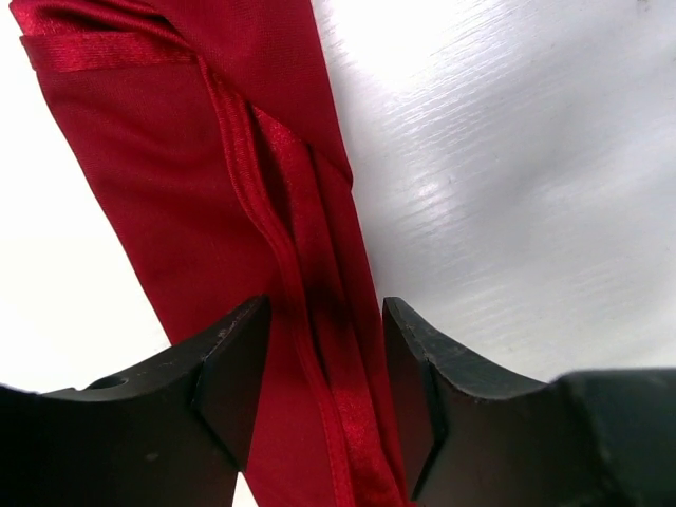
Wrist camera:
Along the gripper's forward direction, how far do the fingertips have left to the cloth @ <193, 111>?
3.9 cm

Where does the cloth @ <193, 111> sit, left or right, with respect to the gripper?
left

